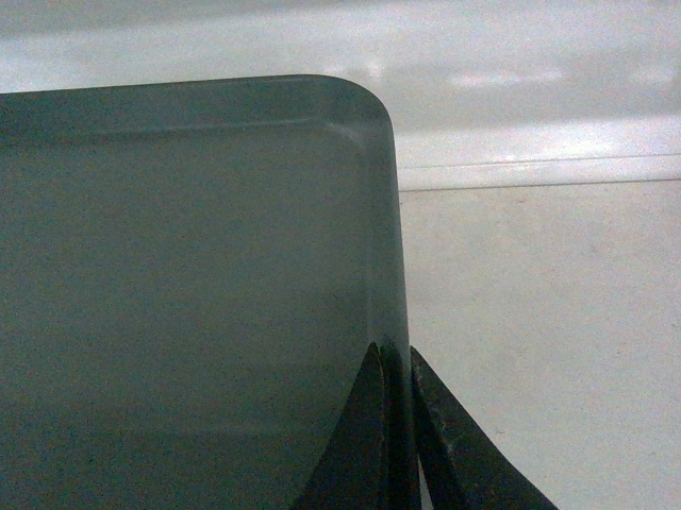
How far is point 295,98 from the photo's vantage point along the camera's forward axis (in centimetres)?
15.3

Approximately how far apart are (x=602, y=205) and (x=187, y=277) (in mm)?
274

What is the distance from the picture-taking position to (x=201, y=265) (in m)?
0.13

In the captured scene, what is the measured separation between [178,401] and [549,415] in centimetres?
16.6

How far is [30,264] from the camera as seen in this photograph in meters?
0.13

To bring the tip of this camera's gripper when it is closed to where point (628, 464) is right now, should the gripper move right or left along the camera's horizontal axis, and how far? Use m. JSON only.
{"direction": "right", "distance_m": 0.109}

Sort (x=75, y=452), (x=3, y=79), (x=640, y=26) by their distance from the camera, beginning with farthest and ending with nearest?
(x=3, y=79), (x=640, y=26), (x=75, y=452)

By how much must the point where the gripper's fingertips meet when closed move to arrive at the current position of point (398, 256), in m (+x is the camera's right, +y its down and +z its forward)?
(0.003, -0.024, 0.002)

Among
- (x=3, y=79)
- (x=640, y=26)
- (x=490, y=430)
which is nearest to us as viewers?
(x=490, y=430)

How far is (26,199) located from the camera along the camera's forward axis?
0.487ft

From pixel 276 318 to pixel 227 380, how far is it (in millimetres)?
20

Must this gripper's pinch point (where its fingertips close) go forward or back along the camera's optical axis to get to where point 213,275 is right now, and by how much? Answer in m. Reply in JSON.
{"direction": "forward", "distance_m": 0.023}

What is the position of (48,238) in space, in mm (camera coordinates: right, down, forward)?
(-97, -8, 137)

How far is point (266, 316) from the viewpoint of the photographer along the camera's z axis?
0.12 meters

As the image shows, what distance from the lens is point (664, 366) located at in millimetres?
205

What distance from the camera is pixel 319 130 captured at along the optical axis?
157mm

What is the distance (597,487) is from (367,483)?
0.16 meters

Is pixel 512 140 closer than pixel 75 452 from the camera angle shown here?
No

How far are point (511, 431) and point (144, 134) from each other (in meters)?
0.20

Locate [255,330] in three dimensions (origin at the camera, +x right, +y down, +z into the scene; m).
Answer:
(-0.025, 0.018, 0.113)

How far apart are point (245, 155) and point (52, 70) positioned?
19.4 cm

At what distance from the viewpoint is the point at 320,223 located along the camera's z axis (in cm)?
13.3

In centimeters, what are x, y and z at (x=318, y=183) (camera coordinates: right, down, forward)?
(-1.0, -2.7, 14.2)

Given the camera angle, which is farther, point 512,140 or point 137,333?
point 512,140

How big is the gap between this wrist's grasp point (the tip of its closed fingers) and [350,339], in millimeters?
12

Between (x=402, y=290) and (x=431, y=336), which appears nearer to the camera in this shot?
(x=402, y=290)

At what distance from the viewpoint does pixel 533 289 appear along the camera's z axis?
24.3 centimetres
